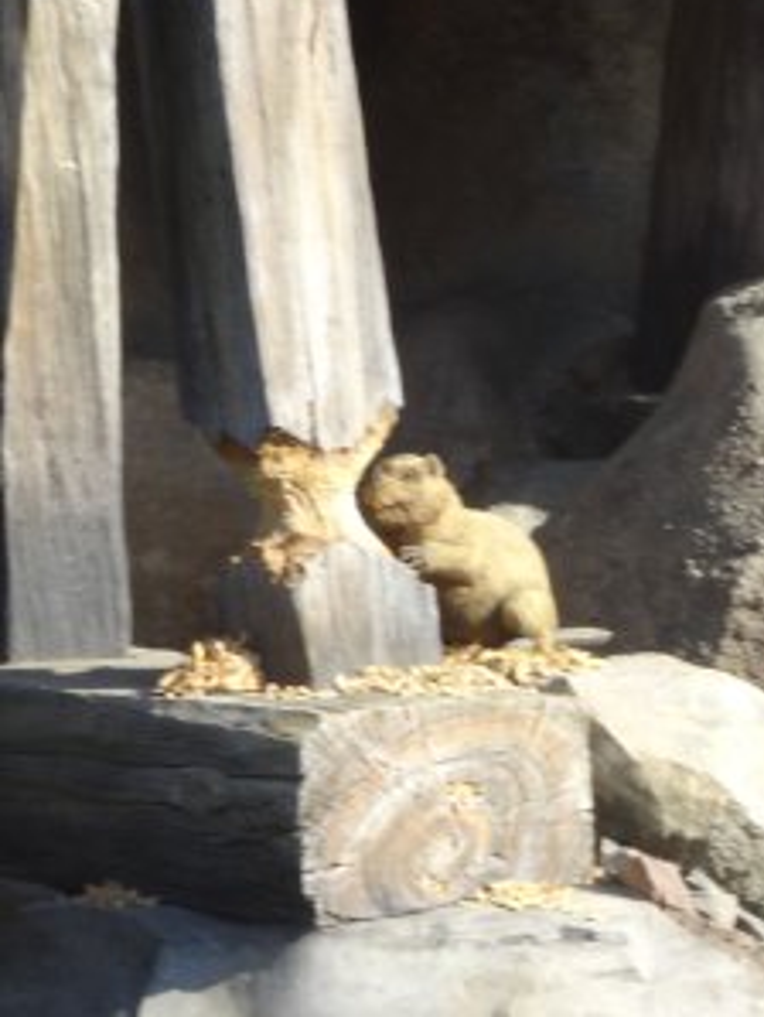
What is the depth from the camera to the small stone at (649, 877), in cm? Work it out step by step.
Edge pixels: (603, 863), (693, 898)
Actual size across the line of sight ≈ 15.7 cm
Size in the image = sqrt((693 - 603)^2 + (898 - 863)^2) = 97 px
Focal length ≈ 8470 px
Distance from the camera = focal length * actual size / size in the image = 8470 * 15.7 / 97 = 1370.9 cm
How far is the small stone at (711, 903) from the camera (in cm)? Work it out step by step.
Edge pixels: (686, 878), (739, 918)
Actual size across the line of sight ≈ 11.1 cm
Size in the image = sqrt((739 - 686)^2 + (918 - 878)^2) = 66 px
Distance from the camera = focal length * actual size / size in the image = 8470 * 11.1 / 66 = 1424.5 cm
